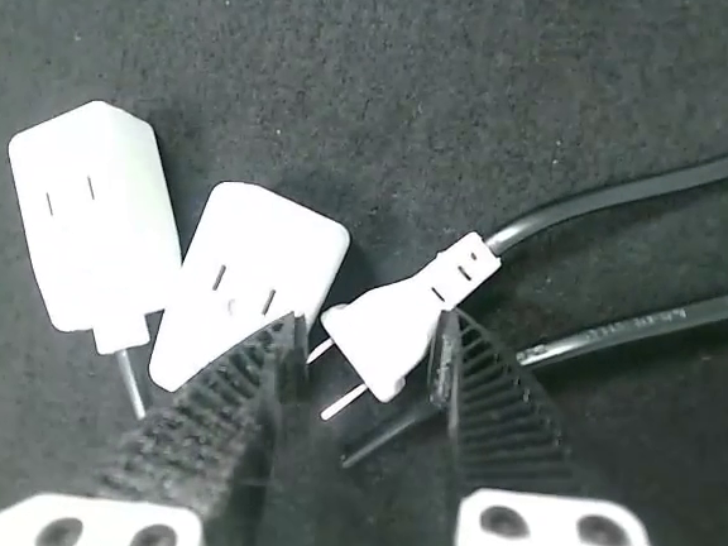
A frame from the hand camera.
Prompt: I'd like the distance from the camera to point (254, 434). I need it in centimetres.
Response: approx. 9.5cm

Prompt: Could you work out the distance between point (619, 118) and point (163, 116), in centimetres?
Response: approx. 10.7cm

Prompt: How far are point (439, 244) and point (254, 434) from each other, in centimetres?
Response: approx. 6.0cm

Prompt: distance from camera to point (163, 116), in centimetres?
Response: approx. 14.3cm

Prompt: Is it more than 6.1cm from the camera to point (252, 234)?
Response: yes

Prompt: For the log: distance between point (664, 168) and point (204, 123), in centimetres?
Response: approx. 10.6cm

